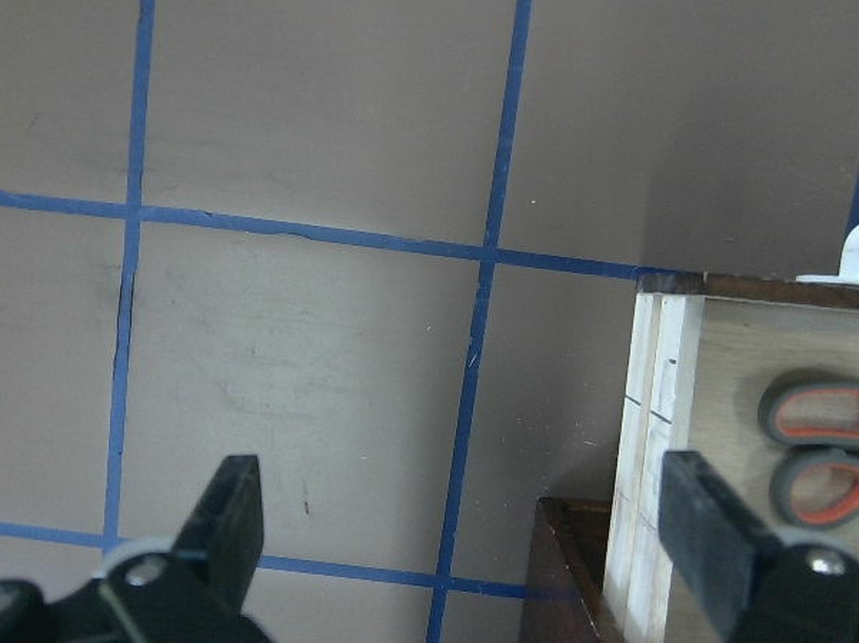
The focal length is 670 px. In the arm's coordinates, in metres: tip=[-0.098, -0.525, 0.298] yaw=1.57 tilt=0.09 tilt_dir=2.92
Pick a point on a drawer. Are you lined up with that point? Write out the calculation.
Drawer: at (562, 580)
Spot straight below the gripper: (431, 304)
Error right in the image ≈ 0.072 m
Error up in the image ≈ -0.150 m
Image right, in the arm's axes = (cos(yaw), sin(yaw)) = (cos(1.57), sin(1.57)) = (0.001, 1.000)
Image up, in the arm's axes = (-sin(yaw), cos(yaw)) = (-1.000, 0.001)
Move = error right × image right + error up × image up = 0.072 × (0.001, 1.000) + (-0.150) × (-1.000, 0.001) = (0.150, 0.072) m
Target = tip + move = (-0.098, -0.525) + (0.150, 0.072) = (0.052, -0.453) m
Length of the move = √(0.150² + 0.072²) = 0.166 m
Lined up (within 0.02 m)? 0.166 ≥ 0.02, so no
